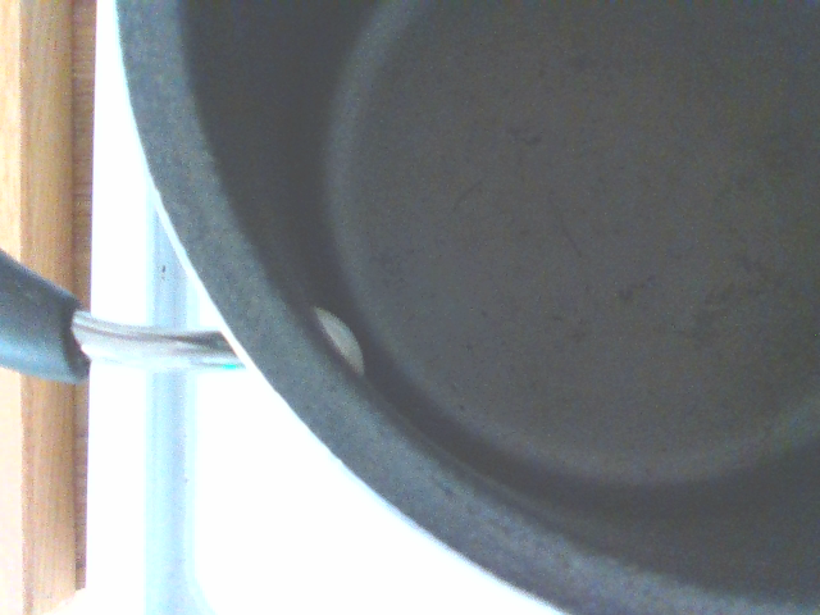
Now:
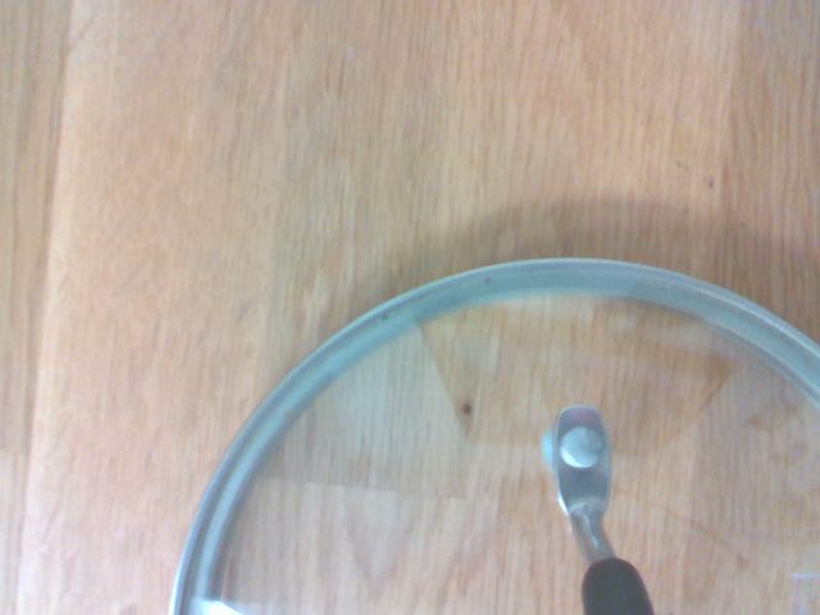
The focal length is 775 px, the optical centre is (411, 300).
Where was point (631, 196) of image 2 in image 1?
out of view
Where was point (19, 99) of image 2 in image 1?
out of view
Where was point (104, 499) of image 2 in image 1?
out of view
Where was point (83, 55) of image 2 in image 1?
out of view
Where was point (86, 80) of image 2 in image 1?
out of view
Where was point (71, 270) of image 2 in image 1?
out of view
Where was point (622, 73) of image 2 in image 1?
out of view
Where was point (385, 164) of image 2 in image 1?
out of view
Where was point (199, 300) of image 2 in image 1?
out of view
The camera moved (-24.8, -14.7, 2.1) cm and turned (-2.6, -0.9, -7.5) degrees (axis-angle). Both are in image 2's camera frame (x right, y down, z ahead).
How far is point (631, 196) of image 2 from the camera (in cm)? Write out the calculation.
In image 1: out of view, so can't triangulate
Depth ≈ 18.7 cm
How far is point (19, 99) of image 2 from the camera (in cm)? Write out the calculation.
In image 1: out of view, so can't triangulate
Depth ≈ 19.3 cm
